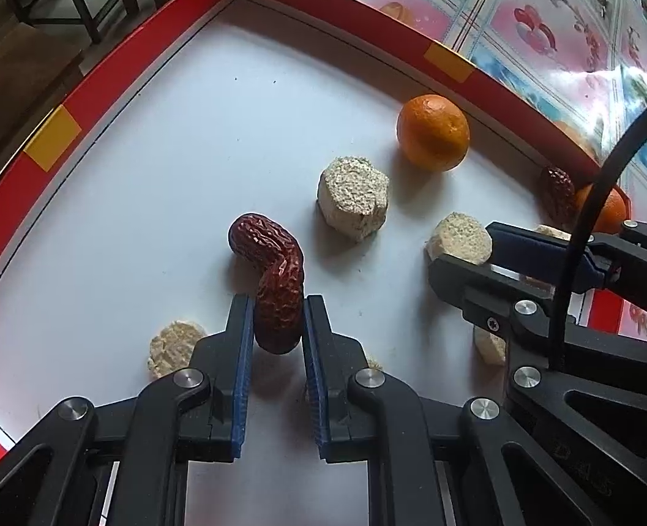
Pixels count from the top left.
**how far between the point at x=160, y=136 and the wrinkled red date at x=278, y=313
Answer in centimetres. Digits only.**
9.4

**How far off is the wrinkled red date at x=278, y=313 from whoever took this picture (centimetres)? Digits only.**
11.5

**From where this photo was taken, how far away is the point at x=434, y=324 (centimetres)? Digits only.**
14.9

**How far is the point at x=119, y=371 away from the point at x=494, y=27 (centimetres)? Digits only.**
29.1

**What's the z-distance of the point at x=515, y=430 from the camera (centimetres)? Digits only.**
6.5

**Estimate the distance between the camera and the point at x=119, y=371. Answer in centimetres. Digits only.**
12.2

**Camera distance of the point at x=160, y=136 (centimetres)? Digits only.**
14.5

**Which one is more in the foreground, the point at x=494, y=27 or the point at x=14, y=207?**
point at x=14, y=207

